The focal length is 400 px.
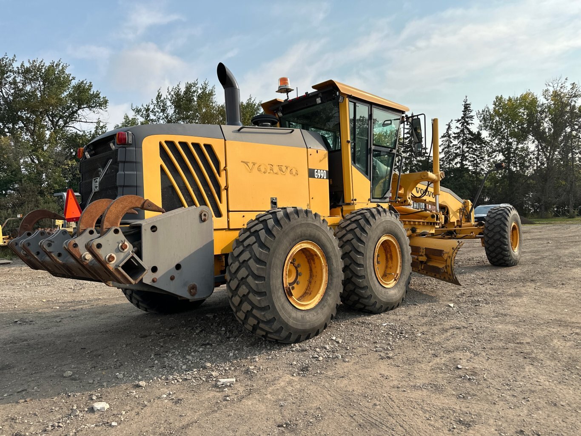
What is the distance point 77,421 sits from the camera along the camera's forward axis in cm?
274

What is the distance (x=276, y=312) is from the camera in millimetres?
3791

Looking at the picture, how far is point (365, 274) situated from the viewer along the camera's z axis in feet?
16.0

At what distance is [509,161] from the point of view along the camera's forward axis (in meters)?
43.5

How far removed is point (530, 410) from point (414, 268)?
4.04 m

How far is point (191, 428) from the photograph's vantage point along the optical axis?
8.51 ft

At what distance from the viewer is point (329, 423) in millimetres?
2596

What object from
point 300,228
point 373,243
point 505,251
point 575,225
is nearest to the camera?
point 300,228

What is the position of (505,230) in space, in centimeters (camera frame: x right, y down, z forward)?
(449, 27, 839)

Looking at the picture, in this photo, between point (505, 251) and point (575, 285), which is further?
point (505, 251)

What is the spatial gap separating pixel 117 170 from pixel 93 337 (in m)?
2.14

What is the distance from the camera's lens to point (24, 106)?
2466 centimetres

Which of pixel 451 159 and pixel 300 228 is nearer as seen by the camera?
pixel 300 228

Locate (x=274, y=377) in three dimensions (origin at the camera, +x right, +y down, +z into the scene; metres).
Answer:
(-0.13, 1.33, 3.35)

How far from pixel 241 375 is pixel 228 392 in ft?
1.09

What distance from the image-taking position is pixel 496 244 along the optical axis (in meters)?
8.44

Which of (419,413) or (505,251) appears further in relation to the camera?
(505,251)

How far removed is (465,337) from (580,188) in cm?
4154

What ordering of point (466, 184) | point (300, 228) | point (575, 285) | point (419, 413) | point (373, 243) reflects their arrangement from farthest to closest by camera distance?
1. point (466, 184)
2. point (575, 285)
3. point (373, 243)
4. point (300, 228)
5. point (419, 413)

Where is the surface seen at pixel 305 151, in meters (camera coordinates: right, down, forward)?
(0.19, -0.86, 5.20)

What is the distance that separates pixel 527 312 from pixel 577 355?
1510 mm

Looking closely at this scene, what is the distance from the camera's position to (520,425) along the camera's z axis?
2473 mm

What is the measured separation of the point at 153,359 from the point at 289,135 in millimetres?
3007
